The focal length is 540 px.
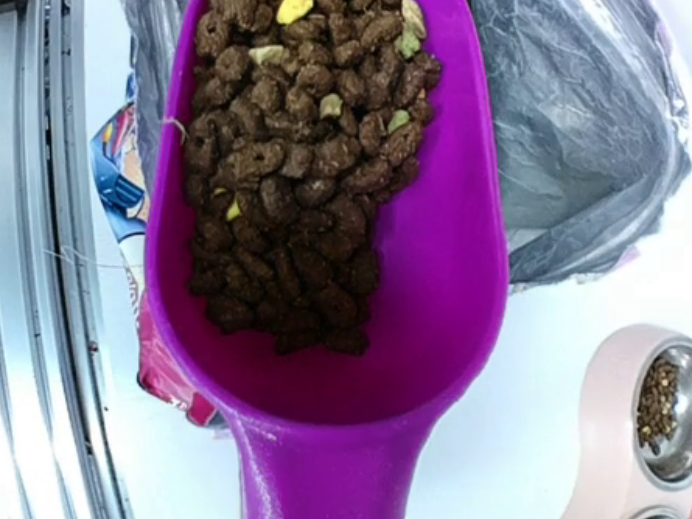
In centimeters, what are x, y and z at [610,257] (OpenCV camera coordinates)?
(7.7, -0.2, 14.3)

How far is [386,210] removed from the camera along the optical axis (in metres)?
0.11

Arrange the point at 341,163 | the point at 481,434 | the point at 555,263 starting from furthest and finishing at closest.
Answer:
the point at 481,434
the point at 555,263
the point at 341,163

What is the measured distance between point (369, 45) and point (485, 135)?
0.100ft

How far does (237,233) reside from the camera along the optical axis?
0.09 m

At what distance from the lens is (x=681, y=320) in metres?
0.48

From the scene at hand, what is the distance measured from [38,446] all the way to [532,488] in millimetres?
374

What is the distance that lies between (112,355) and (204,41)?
0.29 m

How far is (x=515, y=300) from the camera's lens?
423mm

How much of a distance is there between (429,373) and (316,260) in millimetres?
31

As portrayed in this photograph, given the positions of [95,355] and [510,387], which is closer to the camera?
[95,355]

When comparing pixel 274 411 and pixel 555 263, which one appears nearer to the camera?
pixel 274 411

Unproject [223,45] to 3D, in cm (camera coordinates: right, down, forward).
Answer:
(-2.3, -4.2, 9.8)

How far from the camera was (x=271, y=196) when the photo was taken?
9.5 cm

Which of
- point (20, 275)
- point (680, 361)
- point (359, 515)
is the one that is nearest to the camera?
point (359, 515)

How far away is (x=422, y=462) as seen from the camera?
0.37 m

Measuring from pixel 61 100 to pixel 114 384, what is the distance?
218mm

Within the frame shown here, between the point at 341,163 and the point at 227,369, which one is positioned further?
the point at 341,163

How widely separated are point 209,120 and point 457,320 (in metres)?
0.06

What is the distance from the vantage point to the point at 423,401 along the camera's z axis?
73 millimetres

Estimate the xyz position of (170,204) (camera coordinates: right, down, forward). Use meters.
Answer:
(-0.029, -0.009, 0.086)

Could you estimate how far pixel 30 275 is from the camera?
31.7cm

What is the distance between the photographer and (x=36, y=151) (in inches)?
13.27
